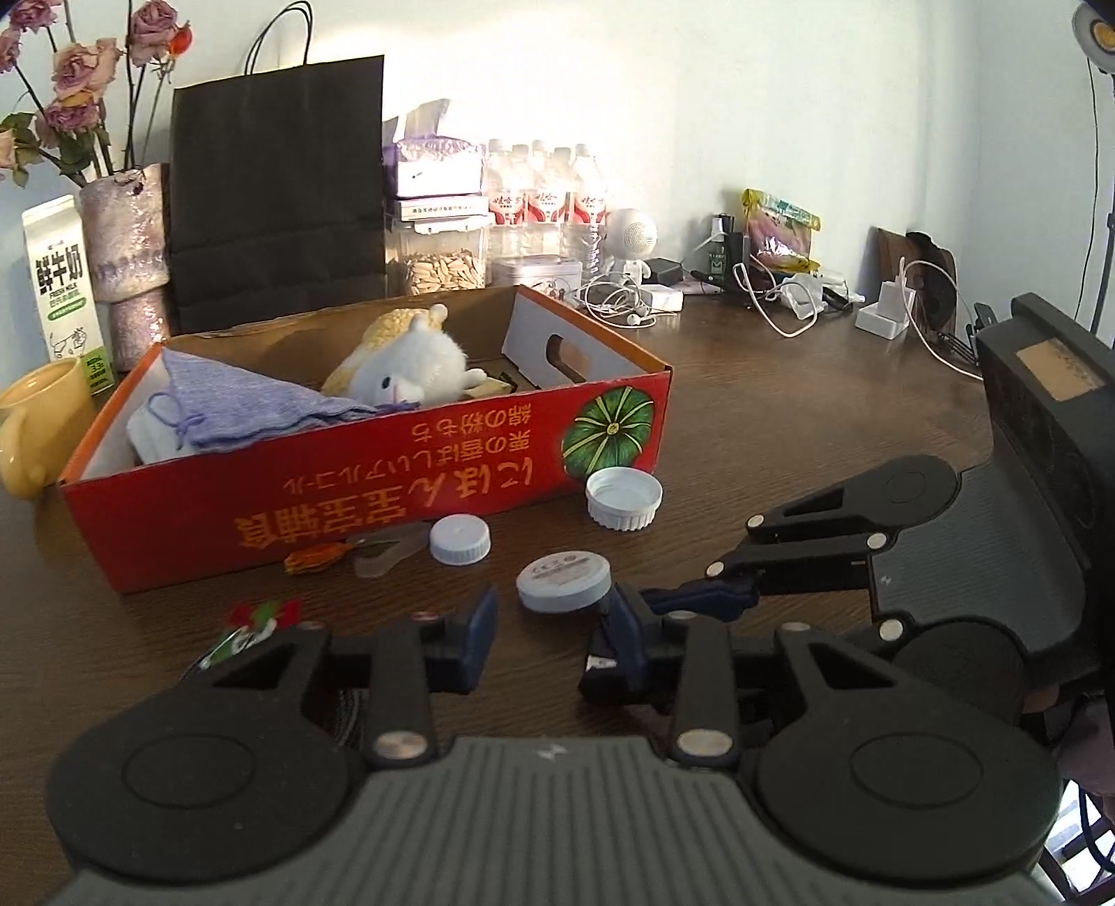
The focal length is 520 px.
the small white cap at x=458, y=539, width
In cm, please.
roughly 3.0 cm
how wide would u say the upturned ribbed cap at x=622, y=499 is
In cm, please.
Best guess: 4.1 cm.
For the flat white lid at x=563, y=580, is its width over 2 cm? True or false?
True.
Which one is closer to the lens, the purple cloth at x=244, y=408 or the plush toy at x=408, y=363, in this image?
The purple cloth, it seems.
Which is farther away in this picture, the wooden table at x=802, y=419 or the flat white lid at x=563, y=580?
My answer is the wooden table.
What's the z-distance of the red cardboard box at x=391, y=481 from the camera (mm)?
About 238 mm from the camera.
